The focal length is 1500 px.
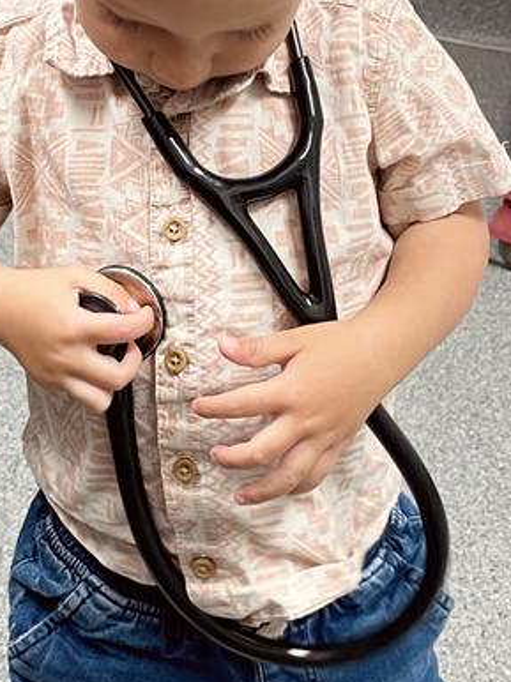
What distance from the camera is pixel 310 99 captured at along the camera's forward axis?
0.69 m

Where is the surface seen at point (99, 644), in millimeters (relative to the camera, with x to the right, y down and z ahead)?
(-82, 159, 782)

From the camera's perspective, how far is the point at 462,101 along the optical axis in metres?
0.74

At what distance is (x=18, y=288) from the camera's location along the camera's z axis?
2.22 ft

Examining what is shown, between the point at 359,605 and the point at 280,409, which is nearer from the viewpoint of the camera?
the point at 280,409

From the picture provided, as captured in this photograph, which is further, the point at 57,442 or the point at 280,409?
the point at 57,442

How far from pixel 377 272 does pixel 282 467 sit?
0.46 ft

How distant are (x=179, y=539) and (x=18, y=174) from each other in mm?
196

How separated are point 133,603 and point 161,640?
0.08 ft

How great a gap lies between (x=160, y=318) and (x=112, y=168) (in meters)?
0.08

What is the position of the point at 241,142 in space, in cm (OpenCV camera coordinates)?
(-1, -9, 70)

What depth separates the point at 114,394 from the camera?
2.22ft

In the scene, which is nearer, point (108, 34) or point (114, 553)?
point (108, 34)

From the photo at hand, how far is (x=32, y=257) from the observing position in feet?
2.45

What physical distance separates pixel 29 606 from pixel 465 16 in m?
2.03

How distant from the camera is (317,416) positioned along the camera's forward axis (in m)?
0.66

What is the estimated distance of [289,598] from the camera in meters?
0.74

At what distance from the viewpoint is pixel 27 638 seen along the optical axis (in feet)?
2.62

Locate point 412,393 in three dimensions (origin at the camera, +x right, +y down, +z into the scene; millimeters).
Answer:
(178, 59, 1706)

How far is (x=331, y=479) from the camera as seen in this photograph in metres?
0.77

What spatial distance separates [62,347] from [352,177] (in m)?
0.17
